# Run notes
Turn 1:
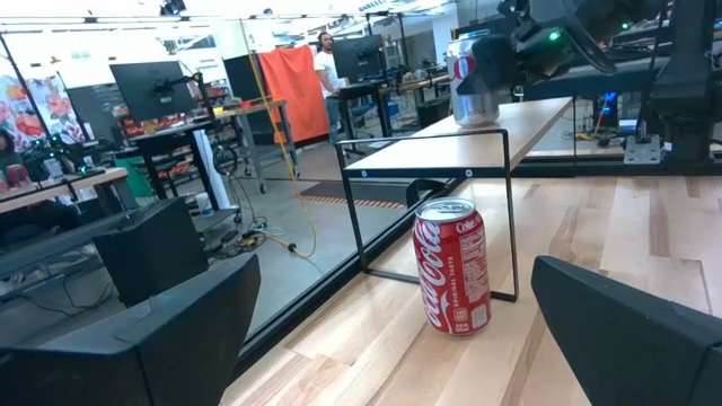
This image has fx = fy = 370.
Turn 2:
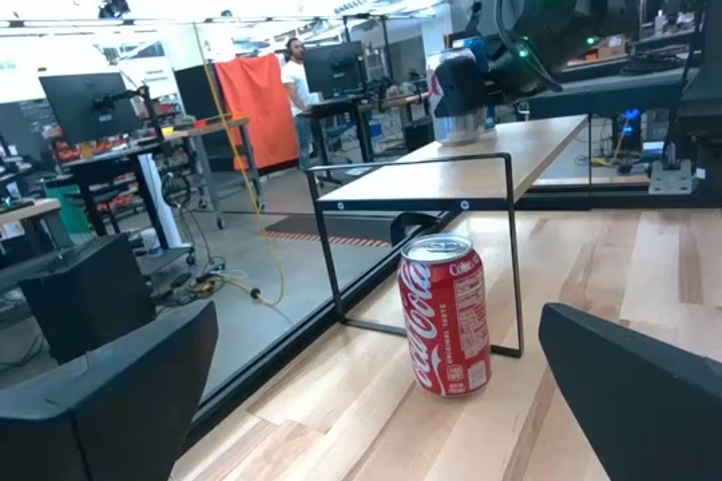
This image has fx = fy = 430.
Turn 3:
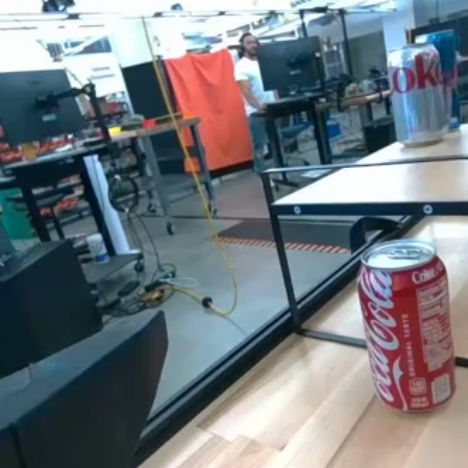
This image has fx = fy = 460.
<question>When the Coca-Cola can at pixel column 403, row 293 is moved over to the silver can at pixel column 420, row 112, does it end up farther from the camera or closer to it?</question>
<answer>farther</answer>
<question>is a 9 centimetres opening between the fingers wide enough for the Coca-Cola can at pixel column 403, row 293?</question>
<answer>Yes.</answer>
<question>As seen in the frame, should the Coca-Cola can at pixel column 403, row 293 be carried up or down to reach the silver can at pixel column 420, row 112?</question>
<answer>up</answer>
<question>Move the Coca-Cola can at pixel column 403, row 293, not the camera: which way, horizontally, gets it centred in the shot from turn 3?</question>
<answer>left</answer>
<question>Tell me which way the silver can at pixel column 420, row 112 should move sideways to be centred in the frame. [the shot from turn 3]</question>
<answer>left</answer>
